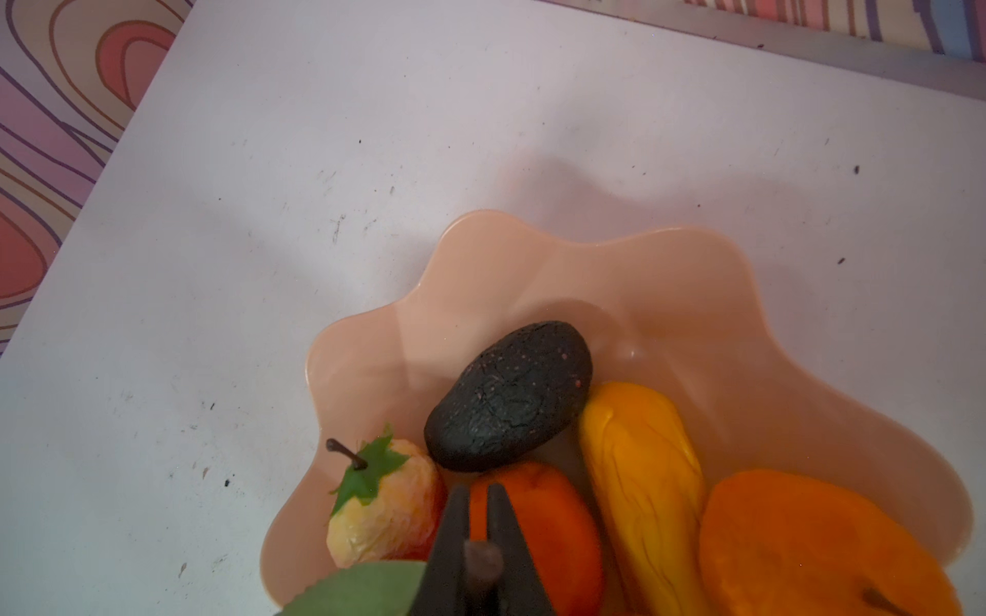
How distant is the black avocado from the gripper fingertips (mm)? 67 mm.
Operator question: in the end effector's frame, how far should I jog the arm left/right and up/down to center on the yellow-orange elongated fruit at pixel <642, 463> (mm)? 68 mm to the right, 28 mm down.
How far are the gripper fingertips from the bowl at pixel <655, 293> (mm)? 113 mm.
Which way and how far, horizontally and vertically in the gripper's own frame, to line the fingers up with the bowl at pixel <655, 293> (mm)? 81 mm to the right, 23 mm up.
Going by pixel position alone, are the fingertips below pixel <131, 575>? No.
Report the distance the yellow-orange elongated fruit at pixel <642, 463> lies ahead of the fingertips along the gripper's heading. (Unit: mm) 35 mm.
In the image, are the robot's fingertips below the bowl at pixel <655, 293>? Yes.
